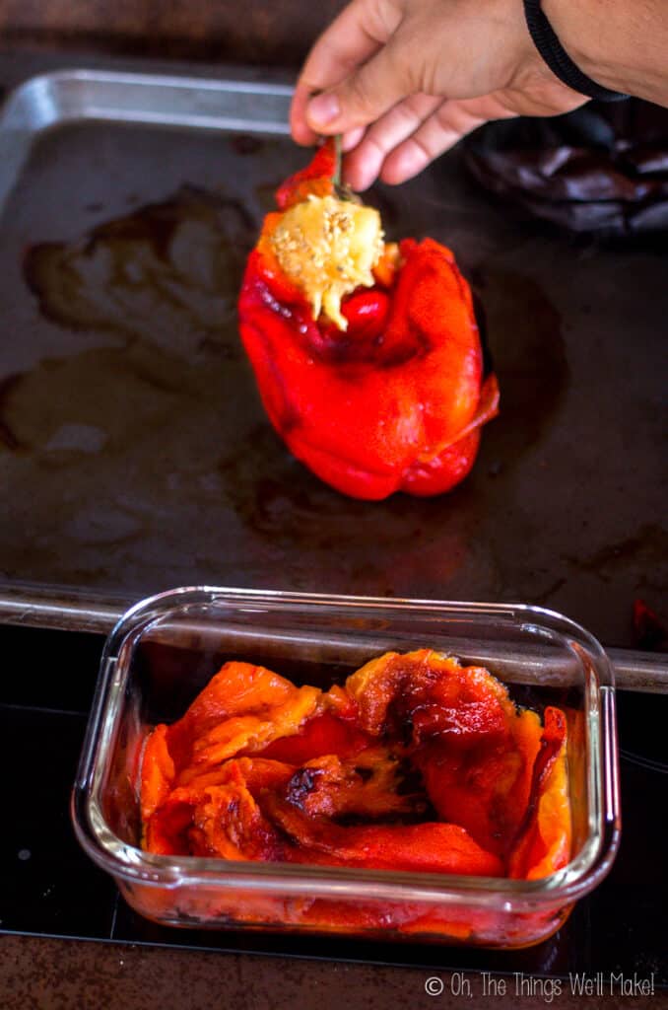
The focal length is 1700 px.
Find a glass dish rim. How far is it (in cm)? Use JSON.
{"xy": [341, 877], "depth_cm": 49.9}
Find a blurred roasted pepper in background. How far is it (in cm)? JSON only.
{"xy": [364, 345], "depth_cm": 65.3}
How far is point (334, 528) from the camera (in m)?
0.653
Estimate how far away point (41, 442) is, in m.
0.680
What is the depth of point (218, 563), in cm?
64.2
